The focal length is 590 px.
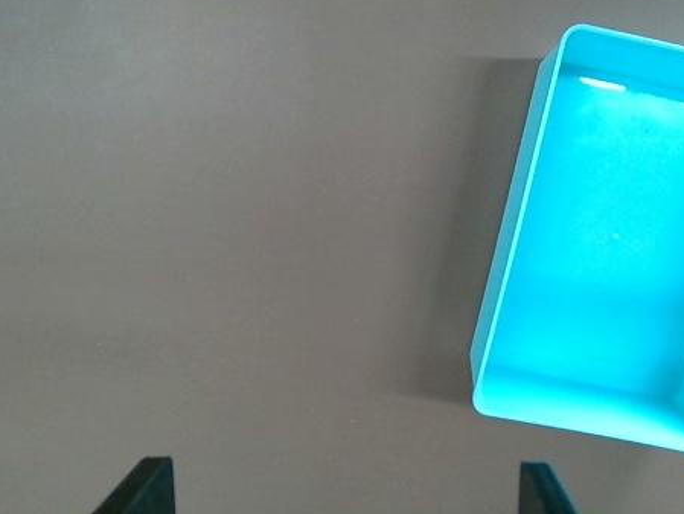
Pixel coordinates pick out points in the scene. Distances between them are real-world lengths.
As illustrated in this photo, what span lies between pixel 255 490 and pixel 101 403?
18.2 cm

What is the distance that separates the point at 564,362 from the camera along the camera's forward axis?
0.58m

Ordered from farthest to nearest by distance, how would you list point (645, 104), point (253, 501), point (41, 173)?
point (253, 501), point (41, 173), point (645, 104)

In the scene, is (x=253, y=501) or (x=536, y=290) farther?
(x=253, y=501)

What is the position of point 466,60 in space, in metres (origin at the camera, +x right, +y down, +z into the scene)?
(0.115, -0.180, 0.533)

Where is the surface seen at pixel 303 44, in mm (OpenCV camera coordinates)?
(-34, -193, 542)

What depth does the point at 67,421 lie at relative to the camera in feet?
2.06

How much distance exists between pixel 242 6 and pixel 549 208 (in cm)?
33.9

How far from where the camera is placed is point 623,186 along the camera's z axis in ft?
1.78

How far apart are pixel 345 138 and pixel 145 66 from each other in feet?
0.64

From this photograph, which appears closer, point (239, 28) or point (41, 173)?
point (239, 28)

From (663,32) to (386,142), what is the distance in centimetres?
27.2

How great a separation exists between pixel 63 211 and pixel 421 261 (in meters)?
0.35

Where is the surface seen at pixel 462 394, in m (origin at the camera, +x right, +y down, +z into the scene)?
(0.123, 0.140, 0.592)

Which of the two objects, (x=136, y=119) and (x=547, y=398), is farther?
(x=136, y=119)

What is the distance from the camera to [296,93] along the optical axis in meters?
0.55

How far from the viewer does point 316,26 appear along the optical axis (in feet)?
1.76

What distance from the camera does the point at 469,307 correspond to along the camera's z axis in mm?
575

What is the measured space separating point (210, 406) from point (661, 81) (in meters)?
0.54

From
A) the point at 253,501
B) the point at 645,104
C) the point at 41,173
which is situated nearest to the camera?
the point at 645,104

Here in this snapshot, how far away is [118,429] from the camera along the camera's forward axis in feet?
2.06

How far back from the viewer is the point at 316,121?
1.817 ft

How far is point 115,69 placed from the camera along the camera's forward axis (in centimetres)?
55.9
